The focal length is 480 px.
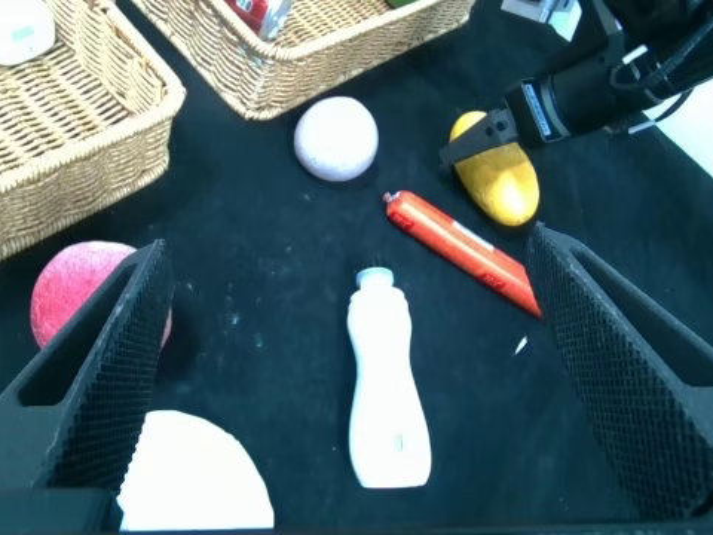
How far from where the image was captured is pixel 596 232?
511 mm

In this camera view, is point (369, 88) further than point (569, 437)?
Yes

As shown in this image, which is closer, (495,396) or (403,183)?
(495,396)

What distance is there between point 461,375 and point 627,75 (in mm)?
232

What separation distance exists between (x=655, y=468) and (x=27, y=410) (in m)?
0.106

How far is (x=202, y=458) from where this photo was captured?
224 millimetres

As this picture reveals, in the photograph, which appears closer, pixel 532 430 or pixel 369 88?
pixel 532 430

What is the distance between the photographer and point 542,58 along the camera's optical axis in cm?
64.4

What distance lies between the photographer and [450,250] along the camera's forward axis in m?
0.389

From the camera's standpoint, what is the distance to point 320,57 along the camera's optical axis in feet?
1.243

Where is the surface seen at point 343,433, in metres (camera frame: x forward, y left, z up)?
(0.296, 0.008, -0.102)

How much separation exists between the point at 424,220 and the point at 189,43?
234 mm

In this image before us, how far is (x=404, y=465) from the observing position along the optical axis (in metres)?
0.270

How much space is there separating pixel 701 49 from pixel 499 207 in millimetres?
165

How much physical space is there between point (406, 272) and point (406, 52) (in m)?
0.278

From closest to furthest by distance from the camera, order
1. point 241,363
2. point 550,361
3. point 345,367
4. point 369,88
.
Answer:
point 241,363 < point 345,367 < point 550,361 < point 369,88

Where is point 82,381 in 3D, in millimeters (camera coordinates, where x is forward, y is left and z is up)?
(74, 44, -18)

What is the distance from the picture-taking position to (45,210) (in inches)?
9.95

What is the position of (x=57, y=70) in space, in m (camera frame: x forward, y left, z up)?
(0.315, 0.210, 0.138)

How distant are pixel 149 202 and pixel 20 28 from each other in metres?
0.137

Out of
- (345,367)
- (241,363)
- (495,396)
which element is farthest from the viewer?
(495,396)

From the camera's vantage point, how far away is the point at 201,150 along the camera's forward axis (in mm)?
347

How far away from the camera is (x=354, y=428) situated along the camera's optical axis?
0.280 m
